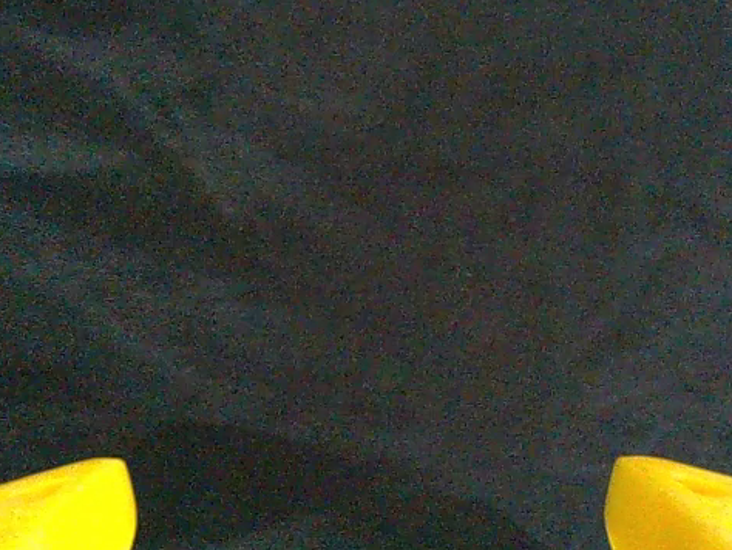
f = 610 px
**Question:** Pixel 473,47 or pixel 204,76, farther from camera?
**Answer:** Pixel 473,47 is deeper.

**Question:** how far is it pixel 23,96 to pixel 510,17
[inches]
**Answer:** They're about 5.9 inches apart.

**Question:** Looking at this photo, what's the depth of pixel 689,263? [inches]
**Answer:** Approximately 9.7 inches.

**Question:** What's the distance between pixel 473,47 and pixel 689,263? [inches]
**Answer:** approx 5.1 inches

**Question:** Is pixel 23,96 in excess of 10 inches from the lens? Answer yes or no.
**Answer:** no

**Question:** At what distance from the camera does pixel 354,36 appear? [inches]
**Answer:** The depth is 6.9 inches.

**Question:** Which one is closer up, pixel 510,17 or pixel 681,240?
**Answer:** Pixel 510,17 sits closer.

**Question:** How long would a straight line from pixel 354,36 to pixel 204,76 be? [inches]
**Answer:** It's about 1.8 inches.

